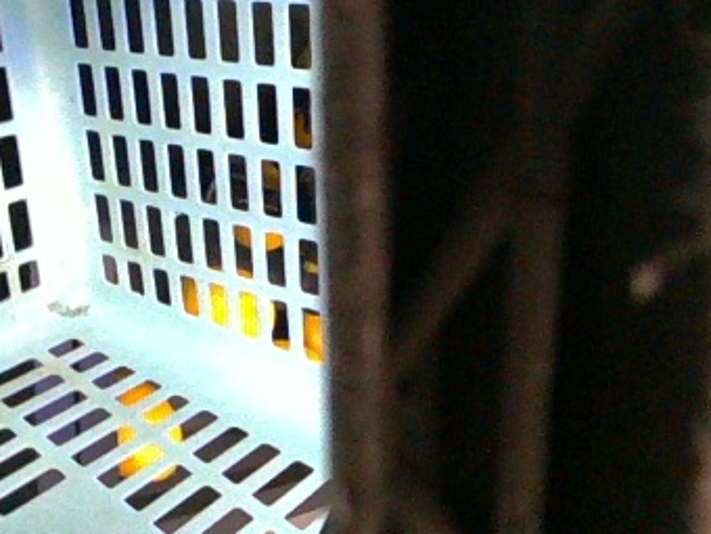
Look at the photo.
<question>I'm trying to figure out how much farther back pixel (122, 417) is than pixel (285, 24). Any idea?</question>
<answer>5.6 cm more distance.</answer>
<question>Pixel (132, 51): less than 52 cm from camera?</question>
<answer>yes</answer>
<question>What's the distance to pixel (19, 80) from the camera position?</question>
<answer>The camera is 32.4 cm from pixel (19, 80).</answer>
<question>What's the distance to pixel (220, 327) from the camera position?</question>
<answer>Maybe 32.8 cm.</answer>
